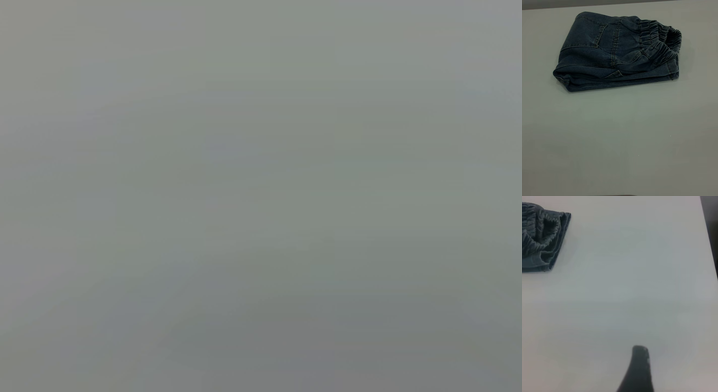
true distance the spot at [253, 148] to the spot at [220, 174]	16mm
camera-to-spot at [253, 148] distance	465mm
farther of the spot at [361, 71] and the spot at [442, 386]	The spot at [361, 71]
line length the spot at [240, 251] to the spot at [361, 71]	91mm
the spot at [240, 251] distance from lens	442mm
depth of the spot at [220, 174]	460mm
